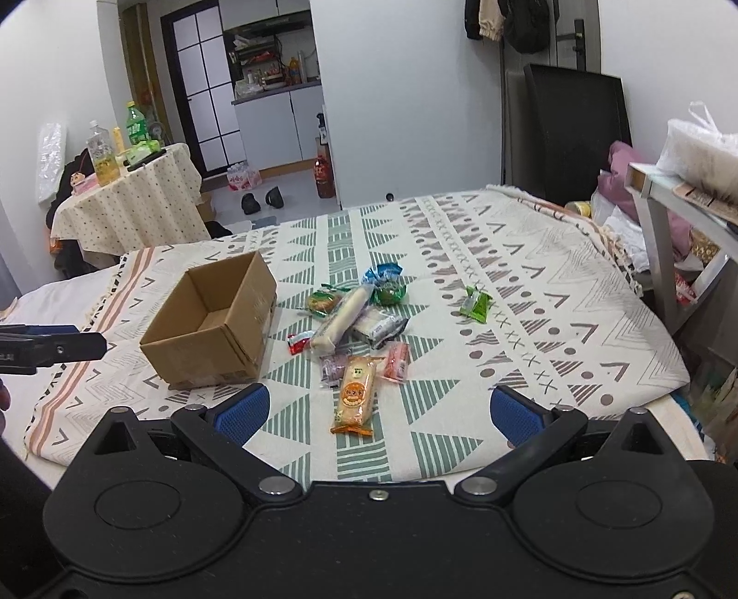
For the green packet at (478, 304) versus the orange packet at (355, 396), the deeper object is the green packet.
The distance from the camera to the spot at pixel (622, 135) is 753 millimeters.
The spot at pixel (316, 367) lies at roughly 465 millimeters from the camera.
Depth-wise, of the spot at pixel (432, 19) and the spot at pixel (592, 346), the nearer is the spot at pixel (592, 346).
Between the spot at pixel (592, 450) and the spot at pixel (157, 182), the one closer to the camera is the spot at pixel (592, 450).
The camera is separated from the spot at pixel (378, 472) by 329 millimeters.
